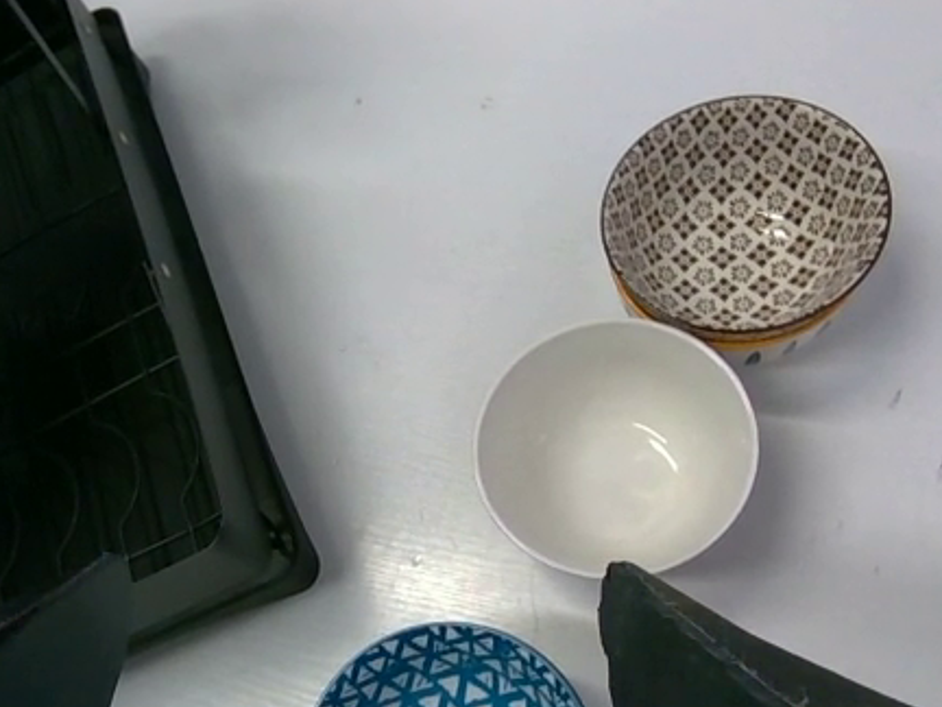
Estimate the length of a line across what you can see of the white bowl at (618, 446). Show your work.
True size ≈ 11.6 cm
Edges: (475, 462), (757, 433)
Size in pixels = sqrt((757 - 475)^2 + (462 - 433)^2) = 283 px
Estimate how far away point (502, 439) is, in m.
0.39
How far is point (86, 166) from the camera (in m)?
0.55
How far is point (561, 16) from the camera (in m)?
0.51
